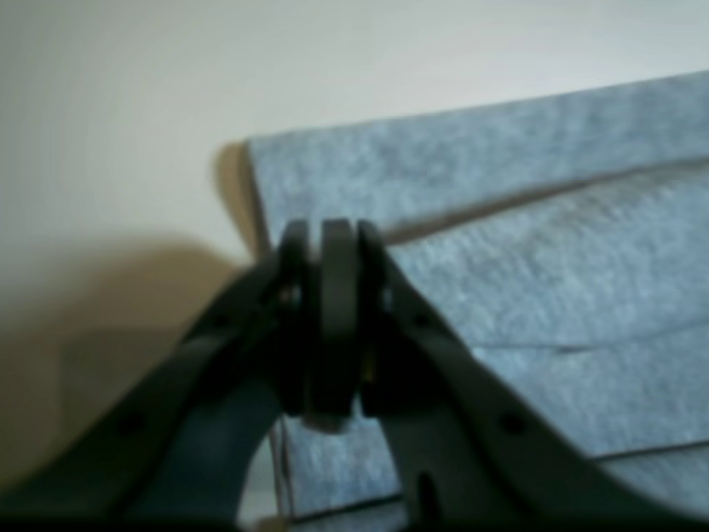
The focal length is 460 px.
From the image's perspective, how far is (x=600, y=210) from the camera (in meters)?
0.169

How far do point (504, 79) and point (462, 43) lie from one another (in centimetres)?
1.9

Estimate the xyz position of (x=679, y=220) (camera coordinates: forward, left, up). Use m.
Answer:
(0.167, -0.113, 0.016)

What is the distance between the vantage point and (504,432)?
0.063 meters

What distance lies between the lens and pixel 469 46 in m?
0.162

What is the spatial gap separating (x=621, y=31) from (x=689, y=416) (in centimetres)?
14.3

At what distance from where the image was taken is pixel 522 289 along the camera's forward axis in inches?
6.79

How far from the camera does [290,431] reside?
172 millimetres

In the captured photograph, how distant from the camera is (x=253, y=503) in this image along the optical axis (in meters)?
0.178

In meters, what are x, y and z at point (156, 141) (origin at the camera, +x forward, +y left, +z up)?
(0.163, 0.071, 0.045)

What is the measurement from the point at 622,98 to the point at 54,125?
20.1cm

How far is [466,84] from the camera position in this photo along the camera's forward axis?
0.164 meters

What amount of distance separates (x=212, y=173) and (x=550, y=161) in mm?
120

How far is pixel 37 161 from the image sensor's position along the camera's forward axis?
0.163m

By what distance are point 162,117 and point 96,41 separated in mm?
35

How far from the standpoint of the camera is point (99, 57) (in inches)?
6.27

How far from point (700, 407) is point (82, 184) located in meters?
0.245

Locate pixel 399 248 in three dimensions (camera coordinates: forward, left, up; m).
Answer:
(0.168, -0.016, 0.006)
